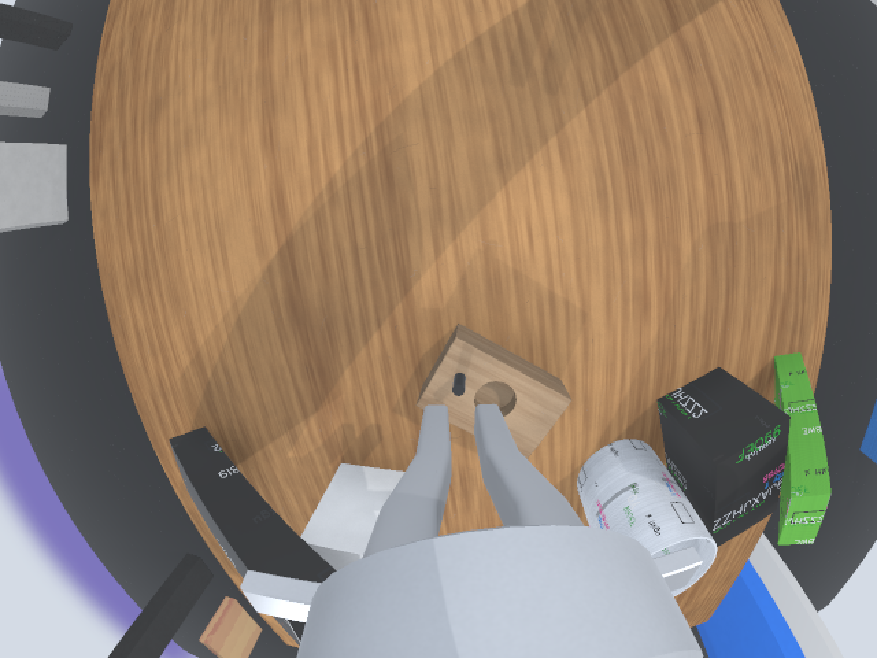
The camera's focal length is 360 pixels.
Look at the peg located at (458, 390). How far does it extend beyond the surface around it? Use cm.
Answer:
Around 1.7 centimetres
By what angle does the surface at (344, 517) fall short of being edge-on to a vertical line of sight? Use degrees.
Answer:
Around 0°
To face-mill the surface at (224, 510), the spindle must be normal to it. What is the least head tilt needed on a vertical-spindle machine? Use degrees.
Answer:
Around 90°
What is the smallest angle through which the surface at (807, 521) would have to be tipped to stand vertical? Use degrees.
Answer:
Around 53°
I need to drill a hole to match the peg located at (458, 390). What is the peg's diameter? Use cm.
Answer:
Around 0.7 centimetres
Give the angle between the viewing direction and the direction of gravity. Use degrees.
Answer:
Around 16°
